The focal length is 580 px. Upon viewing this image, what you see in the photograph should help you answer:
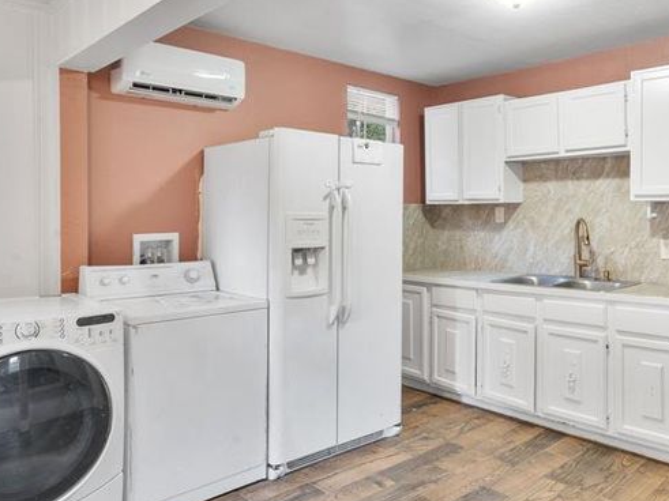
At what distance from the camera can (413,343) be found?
4.26 m

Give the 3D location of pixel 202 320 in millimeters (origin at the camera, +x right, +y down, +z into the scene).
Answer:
(-594, 313, 2791)

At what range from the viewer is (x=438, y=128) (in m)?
4.42

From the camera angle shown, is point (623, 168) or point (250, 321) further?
point (623, 168)

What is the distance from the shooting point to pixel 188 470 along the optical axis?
2792 millimetres

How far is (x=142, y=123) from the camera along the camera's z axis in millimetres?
3306

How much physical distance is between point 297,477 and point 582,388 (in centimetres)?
166

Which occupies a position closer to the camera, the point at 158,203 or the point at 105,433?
the point at 105,433

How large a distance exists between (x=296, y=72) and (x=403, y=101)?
112 cm

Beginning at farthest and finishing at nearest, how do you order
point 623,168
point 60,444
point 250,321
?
point 623,168, point 250,321, point 60,444

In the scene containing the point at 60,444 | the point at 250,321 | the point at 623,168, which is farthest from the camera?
the point at 623,168

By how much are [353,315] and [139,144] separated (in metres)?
1.52

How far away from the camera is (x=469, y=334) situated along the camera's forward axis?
389 centimetres

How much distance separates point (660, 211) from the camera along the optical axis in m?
3.44

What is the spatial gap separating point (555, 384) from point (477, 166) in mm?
1647

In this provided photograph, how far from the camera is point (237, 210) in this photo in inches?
126

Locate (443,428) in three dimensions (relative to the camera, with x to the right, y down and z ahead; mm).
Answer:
(693, 1094, 3636)

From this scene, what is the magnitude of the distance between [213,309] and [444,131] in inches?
95.5

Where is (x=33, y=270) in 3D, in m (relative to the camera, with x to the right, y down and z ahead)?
(-1.46, 0.08, 3.04)

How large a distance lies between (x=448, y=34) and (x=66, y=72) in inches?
84.3

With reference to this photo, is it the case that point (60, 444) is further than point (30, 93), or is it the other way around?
point (30, 93)

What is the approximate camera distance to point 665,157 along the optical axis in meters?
3.11

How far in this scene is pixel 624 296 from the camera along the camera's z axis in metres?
3.05
